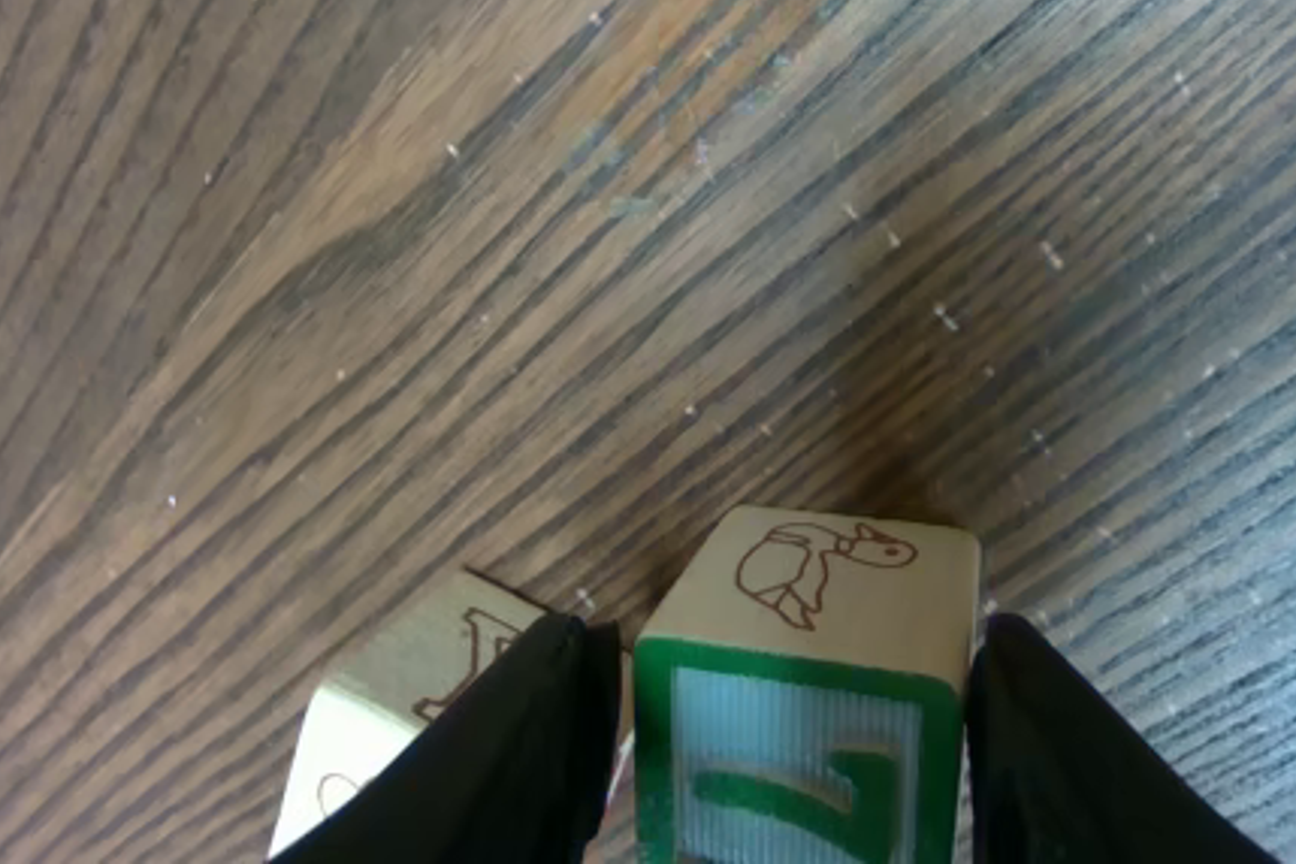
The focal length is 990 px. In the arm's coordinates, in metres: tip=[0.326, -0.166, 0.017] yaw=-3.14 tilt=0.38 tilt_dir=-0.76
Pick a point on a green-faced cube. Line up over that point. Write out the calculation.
Green-faced cube: pixel (811, 626)
Where the gripper would land: (749, 669)
Error right in the image ≈ 0.006 m
Error up in the image ≈ 0.007 m
Image right, in the arm's axes = (cos(yaw), sin(yaw)) = (cos(-3.14), sin(-3.14)) = (-1.000, -0.002)
Image up, in the arm's axes = (-sin(yaw), cos(yaw)) = (0.002, -1.000)
Move = error right × image right + error up × image up = 0.006 × (-1.000, -0.002) + 0.007 × (0.002, -1.000) = (-0.006, -0.007) m
New position = tip + move = (0.326, -0.166) + (-0.006, -0.007) = (0.320, -0.173) m
Length of the move = √((-0.006)² + (-0.007)²) = 0.009 m
Lined up already (within 0.02 m)? 0.009 < 0.02, so yes
